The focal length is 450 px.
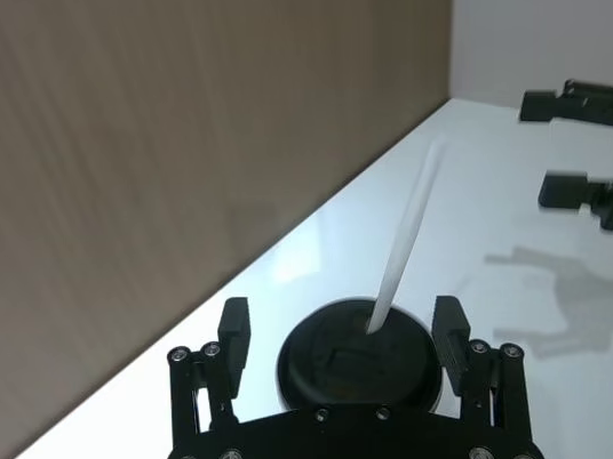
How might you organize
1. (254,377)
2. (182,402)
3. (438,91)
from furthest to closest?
(438,91)
(254,377)
(182,402)

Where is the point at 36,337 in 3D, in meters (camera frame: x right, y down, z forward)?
(-0.183, 0.073, 0.313)

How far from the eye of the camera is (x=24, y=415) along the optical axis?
322 mm

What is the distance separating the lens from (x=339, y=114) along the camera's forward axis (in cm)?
54.1

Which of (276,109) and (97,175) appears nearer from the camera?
(97,175)

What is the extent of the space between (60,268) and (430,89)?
2.069 feet

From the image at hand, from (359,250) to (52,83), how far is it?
1.056 ft

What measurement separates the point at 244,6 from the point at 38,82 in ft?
0.594

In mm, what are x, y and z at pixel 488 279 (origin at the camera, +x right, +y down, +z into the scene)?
(177, 48, 429)

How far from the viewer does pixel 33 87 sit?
0.268m

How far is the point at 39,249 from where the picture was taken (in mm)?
298

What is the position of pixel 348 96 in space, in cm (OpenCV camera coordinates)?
(5.1, -16.3, 54.6)

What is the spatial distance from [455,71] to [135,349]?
1.931 feet

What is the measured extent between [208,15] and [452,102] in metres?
0.548

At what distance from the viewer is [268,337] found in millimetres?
408

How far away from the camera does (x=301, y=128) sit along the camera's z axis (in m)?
0.490

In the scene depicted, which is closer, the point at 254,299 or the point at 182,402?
the point at 182,402

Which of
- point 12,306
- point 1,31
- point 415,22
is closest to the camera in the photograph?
point 1,31

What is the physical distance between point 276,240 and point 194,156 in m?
0.162

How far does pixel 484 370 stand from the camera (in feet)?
0.496

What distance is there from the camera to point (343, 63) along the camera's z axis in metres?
0.518

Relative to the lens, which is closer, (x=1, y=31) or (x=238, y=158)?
(x=1, y=31)

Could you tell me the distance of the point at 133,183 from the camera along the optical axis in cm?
34.0
